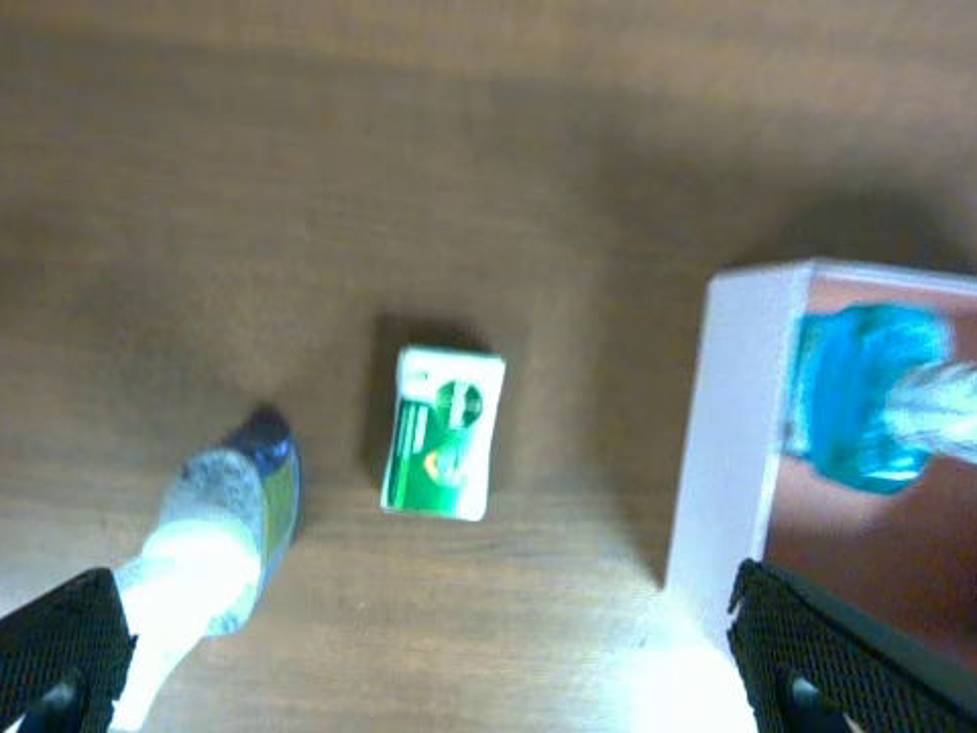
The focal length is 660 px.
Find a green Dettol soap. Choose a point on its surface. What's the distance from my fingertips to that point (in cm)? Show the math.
Where the fingertips would meet: pixel (431, 602), depth ≈ 9.5 cm
Green Dettol soap: pixel (450, 379), depth ≈ 35.4 cm
Forward = object depth − fingertip depth = 35.4 − 9.5 = 25.9 cm
Right of the fingertips ≈ 0.8 cm
Down from the fingertips ≈ -2.8 cm
Straight-line distance = √(forward² + right² + down²) = √(25.9² + 0.8² + (-2.8)²) = 26.1 cm
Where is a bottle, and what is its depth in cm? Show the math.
Pixel: (894, 406)
Edges: (913, 481), (934, 309)
Size in pixels = √((934 − 913)² + (481 − 309)²) = 173 px
Actual size ≈ 6.7 cm
Distance from the camera = focal length × actual size ÷ size in pixels = 660 × 6.7 ÷ 173 = 25.6 cm
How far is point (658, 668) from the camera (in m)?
0.396
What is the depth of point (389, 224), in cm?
37.6
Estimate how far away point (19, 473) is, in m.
0.379
